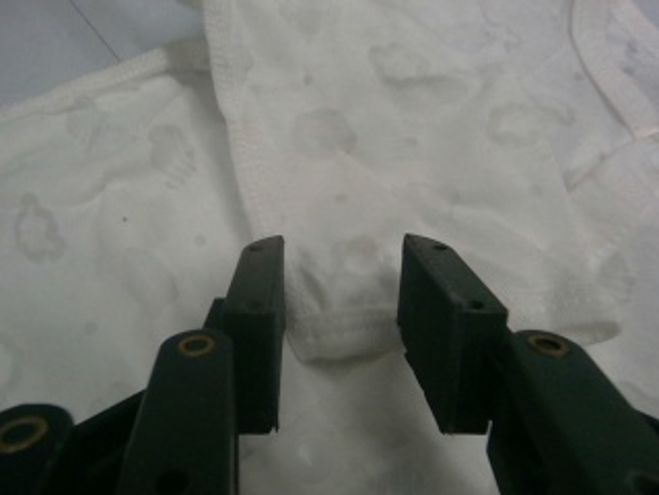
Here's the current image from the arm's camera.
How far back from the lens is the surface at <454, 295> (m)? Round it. 0.07 m.
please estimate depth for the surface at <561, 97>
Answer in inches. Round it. 6 in.
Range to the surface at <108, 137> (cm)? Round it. 13 cm.
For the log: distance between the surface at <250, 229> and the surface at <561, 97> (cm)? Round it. 11 cm.
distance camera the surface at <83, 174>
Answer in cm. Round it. 13 cm.
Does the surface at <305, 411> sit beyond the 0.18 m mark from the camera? No.
